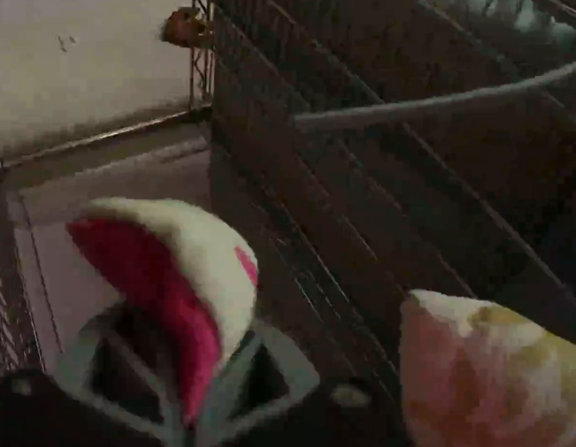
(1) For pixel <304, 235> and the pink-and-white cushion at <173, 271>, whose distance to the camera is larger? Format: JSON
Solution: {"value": "pixel <304, 235>"}
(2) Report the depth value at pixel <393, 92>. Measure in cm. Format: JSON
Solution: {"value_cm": 39}
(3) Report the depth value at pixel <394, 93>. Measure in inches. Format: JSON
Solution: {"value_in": 15}
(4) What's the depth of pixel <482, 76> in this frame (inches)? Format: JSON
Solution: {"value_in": 13}
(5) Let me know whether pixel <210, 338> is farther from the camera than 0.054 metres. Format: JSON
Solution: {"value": true}
